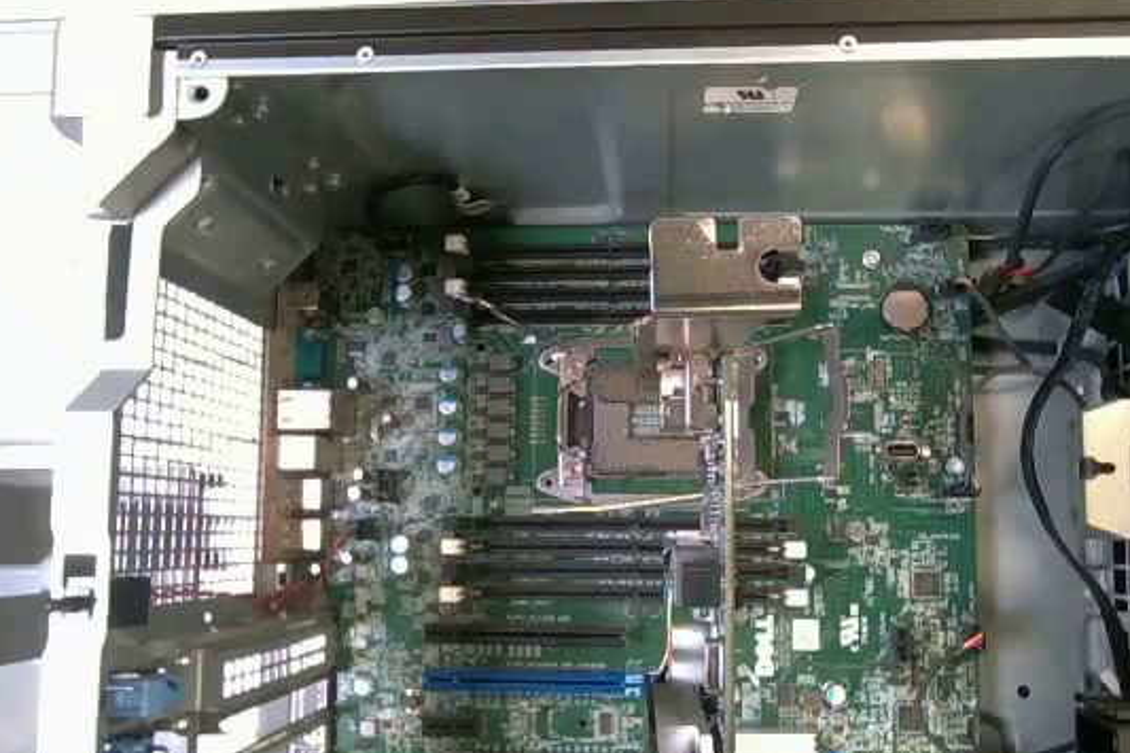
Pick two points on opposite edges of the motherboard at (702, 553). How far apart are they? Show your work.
True size ≈ 28.7 cm
Endpoints: (319, 565), (973, 545)
Size in the image = sqrt((973 - 319)^2 + (565 - 545)^2) = 654 px
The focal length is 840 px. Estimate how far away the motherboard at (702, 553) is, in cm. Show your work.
Depth = focal length * true size / size in the image = 840 * 28.7 / 654 = 36.9 cm
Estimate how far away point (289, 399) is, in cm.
35.7
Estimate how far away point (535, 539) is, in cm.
37.2
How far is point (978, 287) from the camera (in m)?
0.359
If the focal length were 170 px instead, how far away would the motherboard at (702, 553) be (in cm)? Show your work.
Depth = focal length * true size / size in the image = 170 * 28.7 / 654 = 7.5 cm
